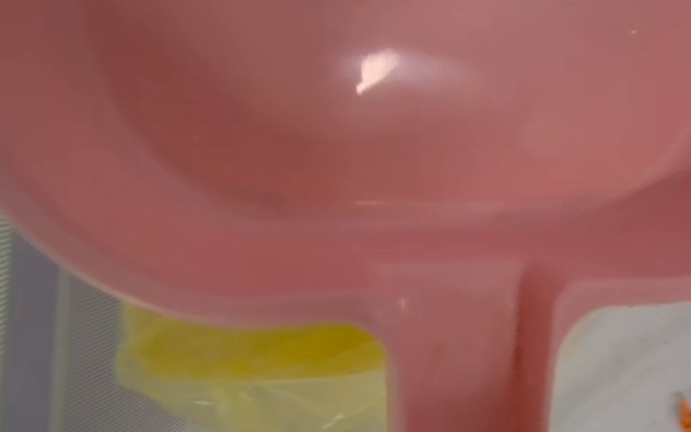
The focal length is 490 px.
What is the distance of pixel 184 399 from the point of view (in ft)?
0.784

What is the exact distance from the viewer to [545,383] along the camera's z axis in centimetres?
7.1

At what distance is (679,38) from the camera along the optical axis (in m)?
0.119

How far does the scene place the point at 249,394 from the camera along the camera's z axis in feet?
0.654
